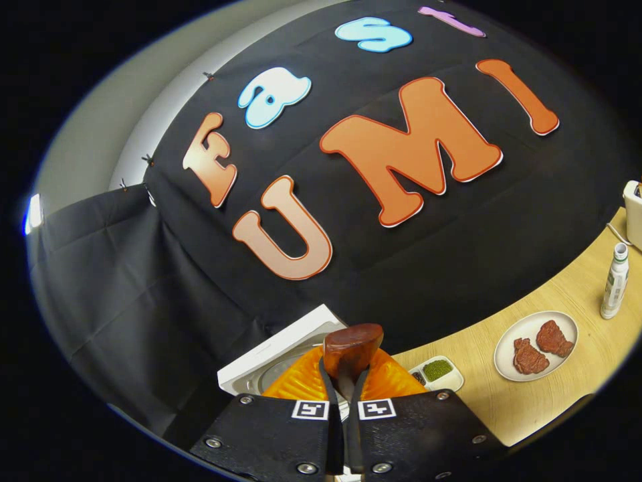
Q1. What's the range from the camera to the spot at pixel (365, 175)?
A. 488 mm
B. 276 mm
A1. A

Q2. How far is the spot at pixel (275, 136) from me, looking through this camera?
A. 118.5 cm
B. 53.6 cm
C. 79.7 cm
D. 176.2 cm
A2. B

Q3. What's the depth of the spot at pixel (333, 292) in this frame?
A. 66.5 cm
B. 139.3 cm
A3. A

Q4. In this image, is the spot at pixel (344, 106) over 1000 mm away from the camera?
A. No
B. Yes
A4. A

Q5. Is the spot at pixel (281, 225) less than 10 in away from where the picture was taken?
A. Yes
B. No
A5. B

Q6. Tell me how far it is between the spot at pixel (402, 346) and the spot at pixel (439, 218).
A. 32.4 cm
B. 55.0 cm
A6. B

